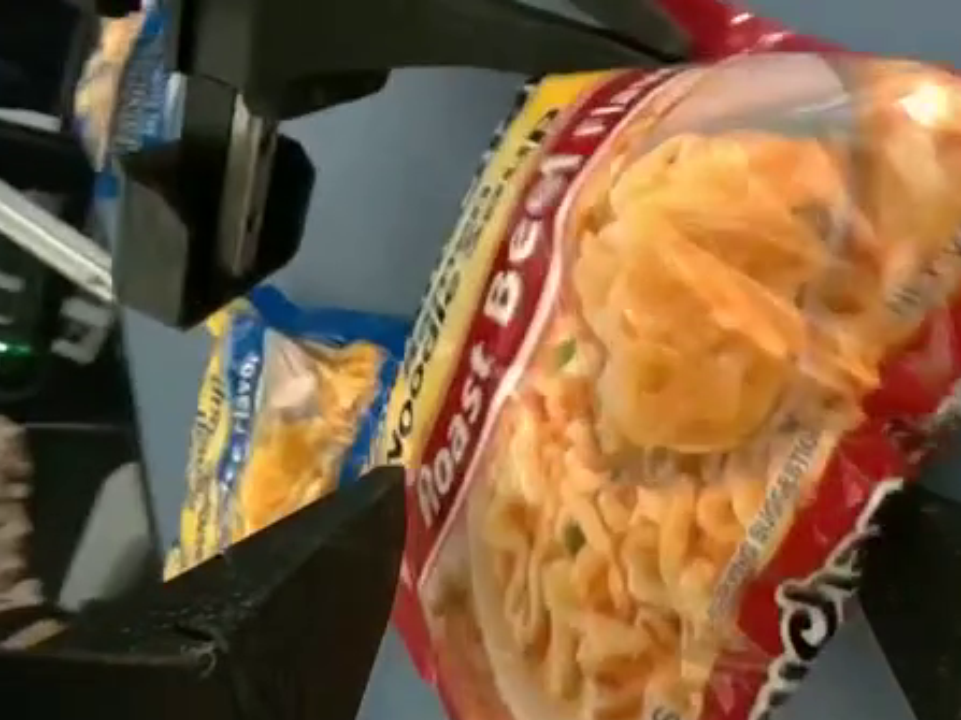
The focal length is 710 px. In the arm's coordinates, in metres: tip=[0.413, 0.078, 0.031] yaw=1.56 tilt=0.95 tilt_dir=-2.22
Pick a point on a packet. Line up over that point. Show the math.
Packet: pixel (751, 368)
Spot straight below the gripper: (641, 501)
Gap right in the image ≈ 0.031 m
Gap up in the image ≈ 0.016 m
Image right, in the arm's axes = (cos(yaw), sin(yaw)) = (cos(1.56), sin(1.56)) = (0.011, 1.000)
Image up, in the arm's axes = (-sin(yaw), cos(yaw)) = (-1.000, 0.011)
Move = gap right * image right + gap up * image up = 0.031 * (0.011, 1.000) + 0.016 * (-1.000, 0.011) = (-0.016, 0.031) m
Target = tip + move = (0.413, 0.078) + (-0.016, 0.031) = (0.397, 0.109) m
Length of the move = sqrt((-0.016)^2 + 0.031^2) = 0.035 m
Lined up before moving (within 0.02 m)? 0.035 >= 0.02, so no
